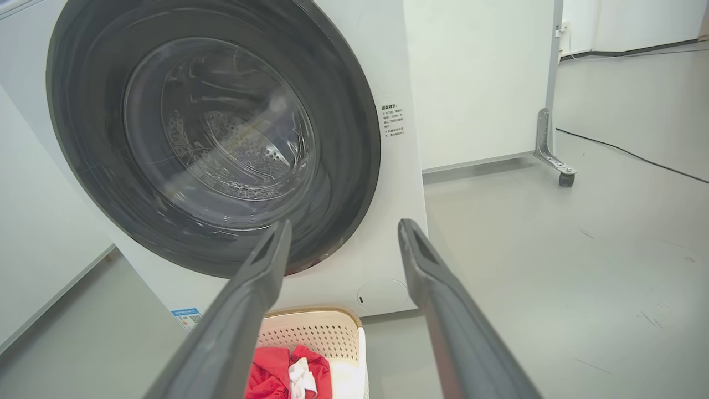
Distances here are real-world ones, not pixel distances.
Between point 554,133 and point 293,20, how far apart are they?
1.143m

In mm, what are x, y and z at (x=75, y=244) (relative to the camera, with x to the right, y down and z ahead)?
(-1012, 80, 945)

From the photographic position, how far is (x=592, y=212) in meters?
0.809

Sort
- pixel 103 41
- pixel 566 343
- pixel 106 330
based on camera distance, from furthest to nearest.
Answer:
pixel 106 330 → pixel 566 343 → pixel 103 41

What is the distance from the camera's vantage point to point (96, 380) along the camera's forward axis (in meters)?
0.664

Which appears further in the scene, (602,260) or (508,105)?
(508,105)

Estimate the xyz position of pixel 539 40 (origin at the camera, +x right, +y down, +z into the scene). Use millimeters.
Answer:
(614, -607, 886)

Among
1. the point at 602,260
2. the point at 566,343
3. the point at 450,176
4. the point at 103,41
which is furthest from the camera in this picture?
the point at 450,176

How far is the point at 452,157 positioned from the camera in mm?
1081

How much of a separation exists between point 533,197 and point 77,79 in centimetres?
117.3

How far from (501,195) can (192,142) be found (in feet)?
3.219

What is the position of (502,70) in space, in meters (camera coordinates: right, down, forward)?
(0.507, -0.525, 0.927)

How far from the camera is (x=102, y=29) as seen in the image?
319 millimetres

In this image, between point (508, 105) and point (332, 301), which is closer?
point (332, 301)

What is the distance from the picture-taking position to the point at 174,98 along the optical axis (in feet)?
1.356

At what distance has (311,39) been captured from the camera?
331mm

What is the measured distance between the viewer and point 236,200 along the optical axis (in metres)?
0.498

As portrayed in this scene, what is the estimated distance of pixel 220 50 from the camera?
14.13 inches

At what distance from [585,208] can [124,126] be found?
45.69 inches

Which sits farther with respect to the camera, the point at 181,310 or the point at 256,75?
the point at 181,310

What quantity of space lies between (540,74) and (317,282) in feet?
3.429

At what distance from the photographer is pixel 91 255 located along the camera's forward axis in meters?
1.004

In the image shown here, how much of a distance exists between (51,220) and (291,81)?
1.064m
